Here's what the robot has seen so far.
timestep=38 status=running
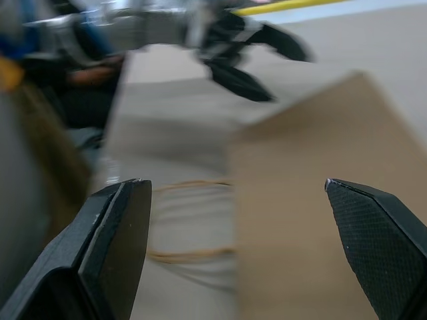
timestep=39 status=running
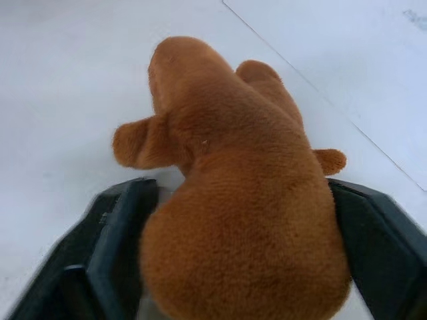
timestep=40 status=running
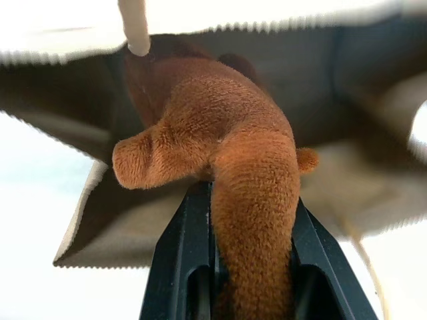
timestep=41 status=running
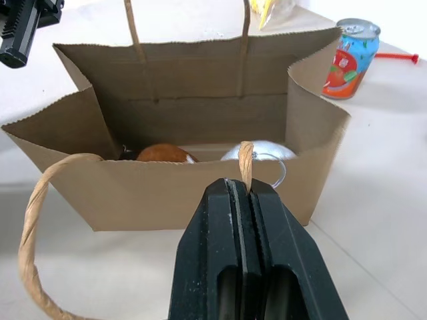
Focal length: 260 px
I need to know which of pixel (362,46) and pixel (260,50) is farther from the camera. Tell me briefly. Pixel (362,46) is farther.
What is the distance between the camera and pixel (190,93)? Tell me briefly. The camera is 269 mm from pixel (190,93).
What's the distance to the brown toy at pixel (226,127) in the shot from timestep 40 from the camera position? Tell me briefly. 76 mm, roughly.
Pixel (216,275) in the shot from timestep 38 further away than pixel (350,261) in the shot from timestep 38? yes
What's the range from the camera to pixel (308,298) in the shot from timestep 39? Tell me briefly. About 64 mm.
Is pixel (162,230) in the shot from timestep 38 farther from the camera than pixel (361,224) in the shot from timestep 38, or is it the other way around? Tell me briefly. The more distant is pixel (162,230) in the shot from timestep 38.
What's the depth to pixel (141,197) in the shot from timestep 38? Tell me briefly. Somewhere near 87 mm.
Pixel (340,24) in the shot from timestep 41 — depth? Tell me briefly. I'd say 319 mm.
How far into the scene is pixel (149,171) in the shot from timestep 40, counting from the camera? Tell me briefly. Looks like 81 mm.
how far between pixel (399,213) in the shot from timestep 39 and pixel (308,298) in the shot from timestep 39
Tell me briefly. 33 mm
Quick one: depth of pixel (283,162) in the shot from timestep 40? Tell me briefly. 66 mm.
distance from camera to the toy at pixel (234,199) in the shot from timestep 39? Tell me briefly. Roughly 68 mm from the viewpoint.
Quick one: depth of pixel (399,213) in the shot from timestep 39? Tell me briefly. Maybe 69 mm.
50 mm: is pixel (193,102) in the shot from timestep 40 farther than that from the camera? yes
